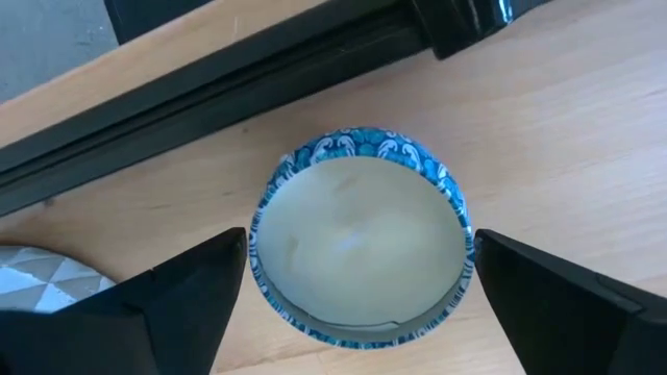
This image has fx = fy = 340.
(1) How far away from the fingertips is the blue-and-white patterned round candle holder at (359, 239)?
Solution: roughly 0.6 in
